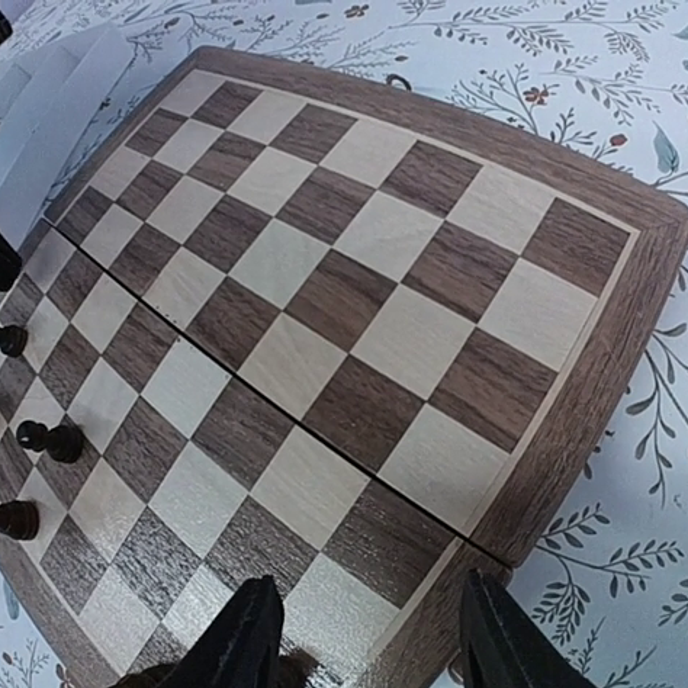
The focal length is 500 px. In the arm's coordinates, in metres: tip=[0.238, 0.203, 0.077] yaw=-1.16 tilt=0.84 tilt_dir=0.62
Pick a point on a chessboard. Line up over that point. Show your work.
Chessboard: pixel (337, 312)
Where the gripper would land: (402, 578)
Gap right in the picture ≈ -0.019 m
Gap up in the picture ≈ 0.087 m
Picture right, in the arm's axes = (cos(yaw), sin(yaw)) = (cos(-1.16), sin(-1.16)) = (0.399, -0.917)
Picture up, in the arm's axes = (-sin(yaw), cos(yaw)) = (0.917, 0.399)
Move = gap right × picture right + gap up × picture up = -0.019 × (0.399, -0.917) + 0.087 × (0.917, 0.399) = (0.072, 0.052) m
New position = tip + move = (0.238, 0.203) + (0.072, 0.052) = (0.310, 0.255) m
Length of the move = √(0.072² + 0.052²) = 0.089 m
Lined up already (within 0.02 m)? 0.089 ≥ 0.02, so no
